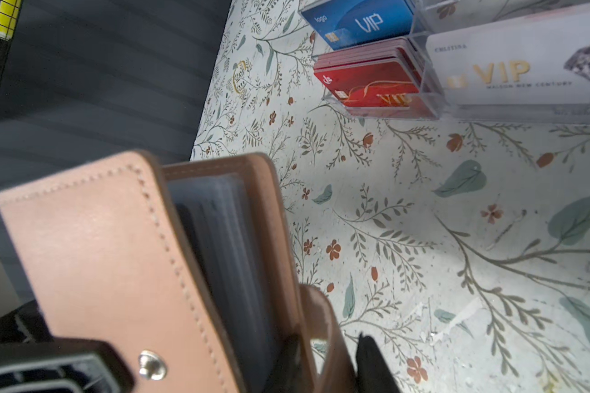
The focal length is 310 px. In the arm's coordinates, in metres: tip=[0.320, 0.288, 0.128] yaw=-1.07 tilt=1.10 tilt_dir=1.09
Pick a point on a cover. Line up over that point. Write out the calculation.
Cover: pixel (112, 267)
Going straight down, the gripper lands at: (326, 353)
Gap right in the picture ≈ -0.016 m
Gap up in the picture ≈ 0.021 m
Picture right, in the arm's axes = (cos(yaw), sin(yaw)) = (cos(-1.07), sin(-1.07)) = (0.480, -0.877)
Picture up, in the arm's axes = (-sin(yaw), cos(yaw)) = (0.877, 0.480)
Move = gap right × picture right + gap up × picture up = -0.016 × (0.480, -0.877) + 0.021 × (0.877, 0.480) = (0.011, 0.024) m
Target = tip + move = (0.320, 0.288) + (0.011, 0.024) = (0.331, 0.312) m
Length of the move = √(0.011² + 0.024²) = 0.026 m
Already lined up (within 0.02 m)? 0.026 ≥ 0.02, so no
